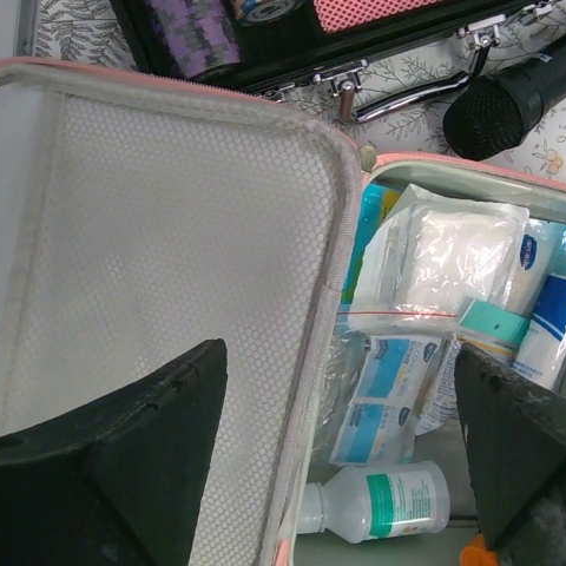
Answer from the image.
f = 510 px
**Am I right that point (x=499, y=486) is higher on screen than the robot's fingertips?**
No.

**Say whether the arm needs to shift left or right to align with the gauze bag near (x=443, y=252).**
Right.

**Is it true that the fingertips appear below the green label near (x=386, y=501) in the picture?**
No.

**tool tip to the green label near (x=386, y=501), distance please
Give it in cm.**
19.6 cm.

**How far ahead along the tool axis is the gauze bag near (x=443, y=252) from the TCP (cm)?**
13.3 cm.

